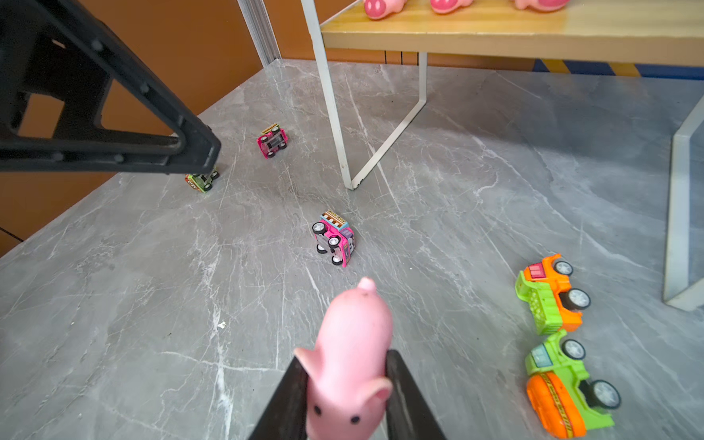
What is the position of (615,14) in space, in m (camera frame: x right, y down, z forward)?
(0.131, -0.096, 0.133)

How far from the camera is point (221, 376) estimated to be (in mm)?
223

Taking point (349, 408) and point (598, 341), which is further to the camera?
point (598, 341)

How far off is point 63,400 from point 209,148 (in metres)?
0.292

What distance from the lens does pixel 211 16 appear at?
0.570m

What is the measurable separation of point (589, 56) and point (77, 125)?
270 millimetres

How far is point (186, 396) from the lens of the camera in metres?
0.219

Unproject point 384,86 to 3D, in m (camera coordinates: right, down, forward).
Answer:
(0.058, -0.226, 0.477)

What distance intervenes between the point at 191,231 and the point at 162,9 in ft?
1.468

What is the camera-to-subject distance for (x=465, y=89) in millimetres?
421

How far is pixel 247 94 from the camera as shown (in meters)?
0.569

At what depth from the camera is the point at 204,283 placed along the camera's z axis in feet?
0.932

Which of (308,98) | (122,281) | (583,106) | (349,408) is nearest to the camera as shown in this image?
(349,408)

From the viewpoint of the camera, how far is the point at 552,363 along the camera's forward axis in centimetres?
16.8

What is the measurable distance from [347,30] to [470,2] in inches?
3.37

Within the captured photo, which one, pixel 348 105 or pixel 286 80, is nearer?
pixel 348 105

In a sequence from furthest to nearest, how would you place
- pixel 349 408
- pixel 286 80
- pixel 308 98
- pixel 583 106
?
pixel 286 80
pixel 308 98
pixel 583 106
pixel 349 408

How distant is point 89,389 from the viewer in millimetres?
237

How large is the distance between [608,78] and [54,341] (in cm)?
73.4

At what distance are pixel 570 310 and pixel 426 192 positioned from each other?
0.528 feet

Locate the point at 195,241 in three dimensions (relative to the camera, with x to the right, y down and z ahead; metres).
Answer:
(-0.191, 0.025, 0.324)

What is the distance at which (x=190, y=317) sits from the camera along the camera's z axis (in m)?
0.262
